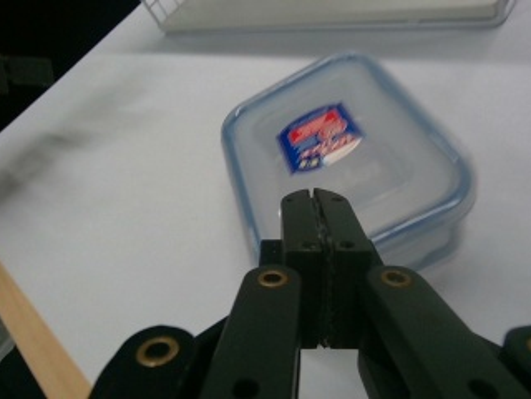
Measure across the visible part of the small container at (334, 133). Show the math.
Real span ≈ 9.3 cm
Edge pixels: (239, 202), (449, 140)
Span in the image = sqrt((449 - 239)^2 + (202 - 140)^2) = 219 px
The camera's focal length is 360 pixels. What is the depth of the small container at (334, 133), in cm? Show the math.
Distance = focal length * real span / span in the image = 360 * 9.3 / 219 = 15.3 cm
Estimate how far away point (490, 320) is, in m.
0.147
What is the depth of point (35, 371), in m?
0.234
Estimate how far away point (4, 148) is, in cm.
46.7
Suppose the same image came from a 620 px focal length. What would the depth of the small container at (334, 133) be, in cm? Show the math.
Distance = focal length * real span / span in the image = 620 * 9.3 / 219 = 26.3 cm
